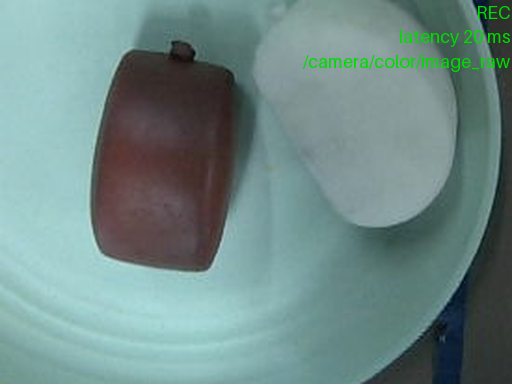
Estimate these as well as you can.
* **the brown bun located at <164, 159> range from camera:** 9 in
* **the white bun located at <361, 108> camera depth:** 9 in
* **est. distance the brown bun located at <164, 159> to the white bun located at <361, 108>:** 2 in
